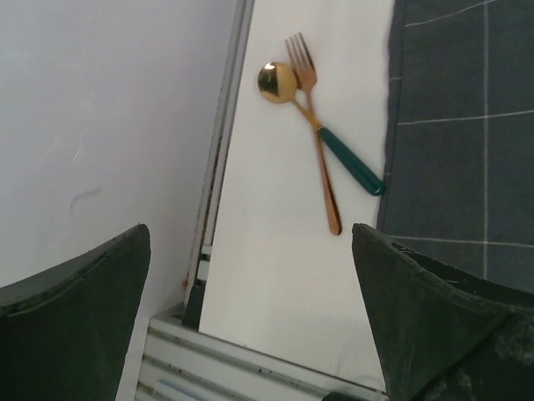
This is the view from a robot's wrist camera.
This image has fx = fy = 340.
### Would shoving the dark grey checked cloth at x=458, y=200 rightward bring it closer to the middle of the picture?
No

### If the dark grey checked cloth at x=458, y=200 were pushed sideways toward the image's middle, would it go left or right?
Left

